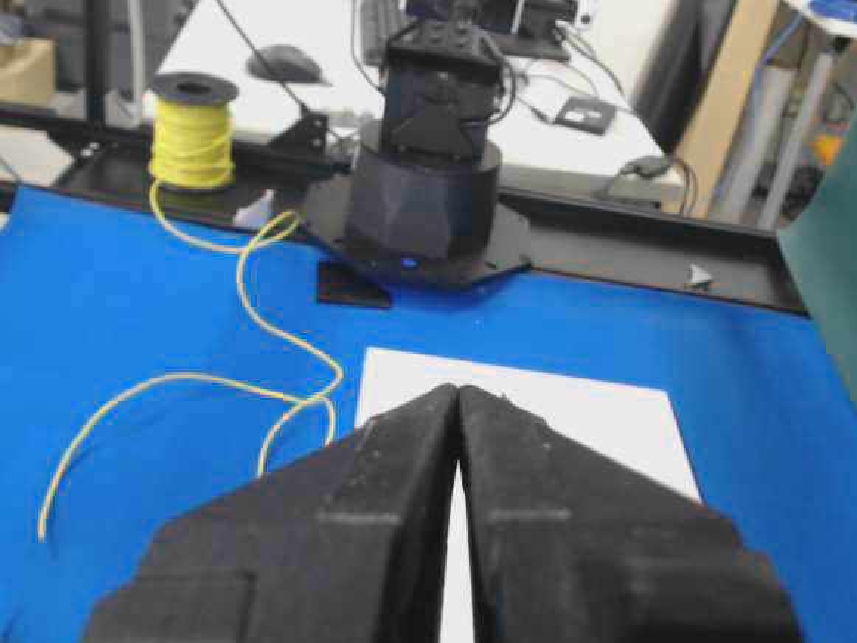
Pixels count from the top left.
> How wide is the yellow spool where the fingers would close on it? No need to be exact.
66 mm
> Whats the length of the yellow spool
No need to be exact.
104 mm
